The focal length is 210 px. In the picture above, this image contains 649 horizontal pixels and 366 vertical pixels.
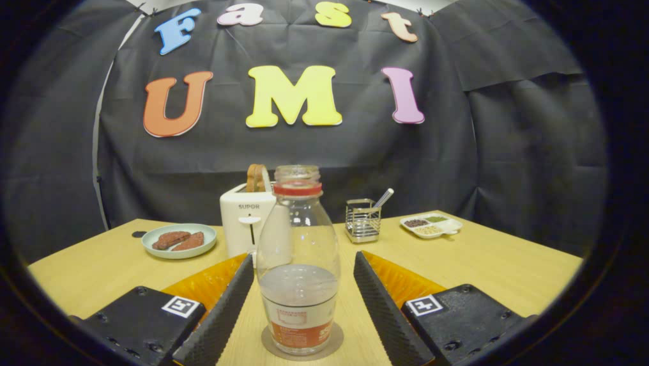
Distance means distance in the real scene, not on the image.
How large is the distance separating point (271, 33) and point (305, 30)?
0.155 metres

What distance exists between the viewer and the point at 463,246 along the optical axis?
0.382m

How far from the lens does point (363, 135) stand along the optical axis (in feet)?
2.382

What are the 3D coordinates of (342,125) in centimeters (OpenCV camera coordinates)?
(6.5, -23.3, 71.4)

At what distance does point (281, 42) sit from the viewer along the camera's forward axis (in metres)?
0.671

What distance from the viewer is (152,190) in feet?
1.977

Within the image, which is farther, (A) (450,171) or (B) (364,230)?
(A) (450,171)

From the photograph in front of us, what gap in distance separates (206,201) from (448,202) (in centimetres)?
98.5

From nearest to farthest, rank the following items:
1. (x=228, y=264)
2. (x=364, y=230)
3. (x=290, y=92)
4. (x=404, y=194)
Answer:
1. (x=228, y=264)
2. (x=364, y=230)
3. (x=290, y=92)
4. (x=404, y=194)

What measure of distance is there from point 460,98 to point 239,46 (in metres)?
1.086

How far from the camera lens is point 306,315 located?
12.2 centimetres

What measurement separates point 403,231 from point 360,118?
474mm

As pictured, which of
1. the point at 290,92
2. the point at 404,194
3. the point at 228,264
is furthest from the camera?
the point at 404,194

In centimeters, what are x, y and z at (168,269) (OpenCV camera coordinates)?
(-29.3, 19.7, 28.7)

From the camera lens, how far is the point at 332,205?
2.360 feet

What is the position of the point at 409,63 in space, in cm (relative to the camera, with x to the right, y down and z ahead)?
(41.9, -62.7, 77.0)

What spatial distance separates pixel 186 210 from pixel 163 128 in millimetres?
379

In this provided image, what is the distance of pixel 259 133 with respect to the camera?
66.8 cm

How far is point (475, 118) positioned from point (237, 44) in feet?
3.906

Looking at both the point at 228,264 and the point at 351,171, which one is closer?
the point at 228,264

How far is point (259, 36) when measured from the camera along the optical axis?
2.130ft

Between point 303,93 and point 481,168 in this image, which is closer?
point 303,93

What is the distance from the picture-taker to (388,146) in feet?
2.453
